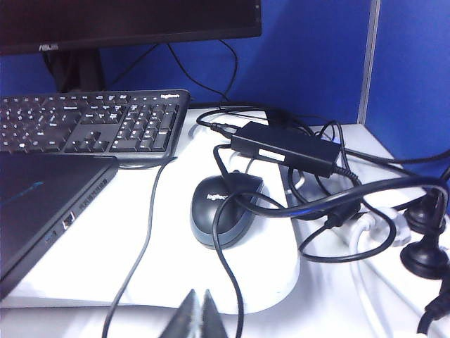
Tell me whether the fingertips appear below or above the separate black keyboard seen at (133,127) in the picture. The fingertips appear below the separate black keyboard seen at (133,127) in the picture.
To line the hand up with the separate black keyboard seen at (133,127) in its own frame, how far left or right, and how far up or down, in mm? It's 132mm left and 104mm down.
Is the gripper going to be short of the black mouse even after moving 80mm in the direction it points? yes
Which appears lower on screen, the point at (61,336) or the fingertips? The point at (61,336) is lower in the photo.
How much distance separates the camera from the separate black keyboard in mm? Roughly 449mm from the viewpoint.
